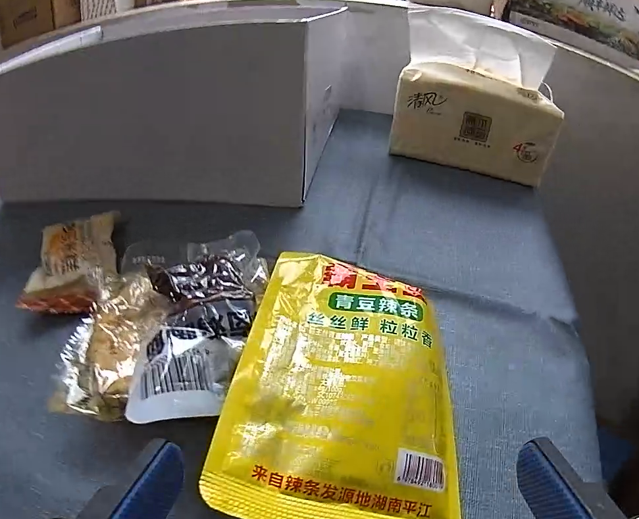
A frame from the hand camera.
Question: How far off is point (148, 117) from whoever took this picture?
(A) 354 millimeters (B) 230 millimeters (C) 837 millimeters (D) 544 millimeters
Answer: B

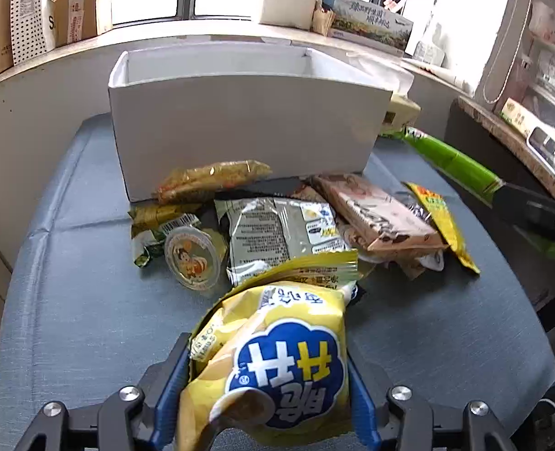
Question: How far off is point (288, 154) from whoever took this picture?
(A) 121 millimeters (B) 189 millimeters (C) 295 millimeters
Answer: C

